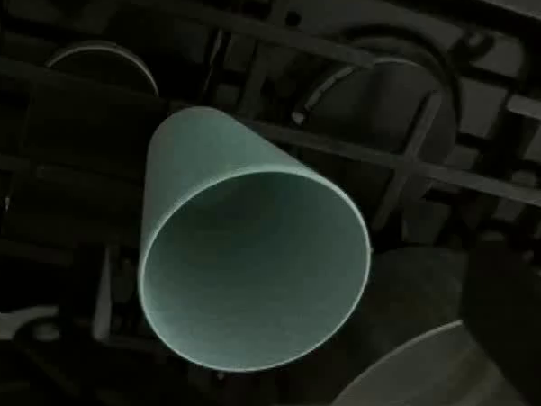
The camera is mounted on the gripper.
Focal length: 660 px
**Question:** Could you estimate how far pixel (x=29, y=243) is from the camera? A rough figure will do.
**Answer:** Depth: 0.37 m.

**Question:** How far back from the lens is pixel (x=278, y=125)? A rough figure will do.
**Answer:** 0.38 m or so.

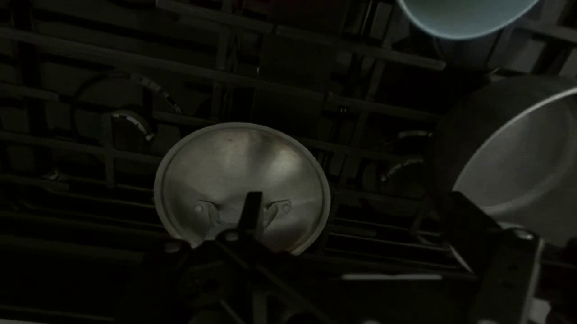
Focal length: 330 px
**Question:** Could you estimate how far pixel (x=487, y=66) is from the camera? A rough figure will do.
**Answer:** Depth: 0.33 m.

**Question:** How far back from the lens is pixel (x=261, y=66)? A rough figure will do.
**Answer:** 0.35 m or so.

